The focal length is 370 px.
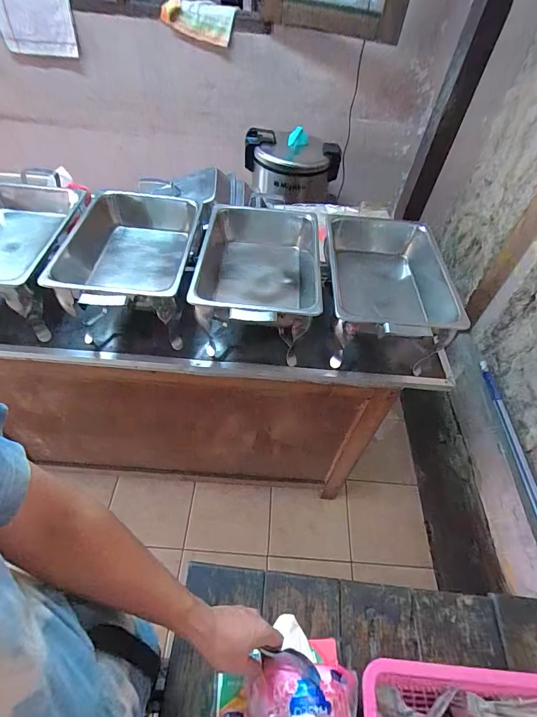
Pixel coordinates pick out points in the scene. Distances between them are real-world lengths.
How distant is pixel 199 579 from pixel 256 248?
736 mm

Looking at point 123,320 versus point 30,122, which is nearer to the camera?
point 123,320

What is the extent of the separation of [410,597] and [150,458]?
0.866 metres

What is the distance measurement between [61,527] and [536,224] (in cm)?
168.8

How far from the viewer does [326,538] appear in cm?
134.6

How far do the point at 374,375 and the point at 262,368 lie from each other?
9.90 inches

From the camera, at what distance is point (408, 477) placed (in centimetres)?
149.2

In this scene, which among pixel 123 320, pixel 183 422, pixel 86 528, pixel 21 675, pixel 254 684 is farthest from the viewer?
pixel 183 422

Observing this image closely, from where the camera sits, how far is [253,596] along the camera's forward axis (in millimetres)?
643

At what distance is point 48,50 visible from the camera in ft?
5.349

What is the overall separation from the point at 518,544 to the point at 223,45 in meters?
2.380

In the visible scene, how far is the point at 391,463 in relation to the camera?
1524 millimetres

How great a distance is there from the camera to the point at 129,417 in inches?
41.14

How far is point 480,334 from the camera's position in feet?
5.620

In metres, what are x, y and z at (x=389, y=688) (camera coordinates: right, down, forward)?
(0.186, 0.508, 0.571)

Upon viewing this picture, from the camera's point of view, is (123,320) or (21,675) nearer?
(21,675)

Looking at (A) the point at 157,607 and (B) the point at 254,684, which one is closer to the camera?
(A) the point at 157,607

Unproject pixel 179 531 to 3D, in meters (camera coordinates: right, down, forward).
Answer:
(-0.317, 0.615, 1.315)

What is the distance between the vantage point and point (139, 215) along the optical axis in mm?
936

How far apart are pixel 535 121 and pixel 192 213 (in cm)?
148.1

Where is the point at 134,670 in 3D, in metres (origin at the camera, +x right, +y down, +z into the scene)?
(-0.167, 0.389, 0.461)

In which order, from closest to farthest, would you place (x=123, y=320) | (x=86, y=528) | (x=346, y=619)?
(x=86, y=528) < (x=346, y=619) < (x=123, y=320)

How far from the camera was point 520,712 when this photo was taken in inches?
21.40
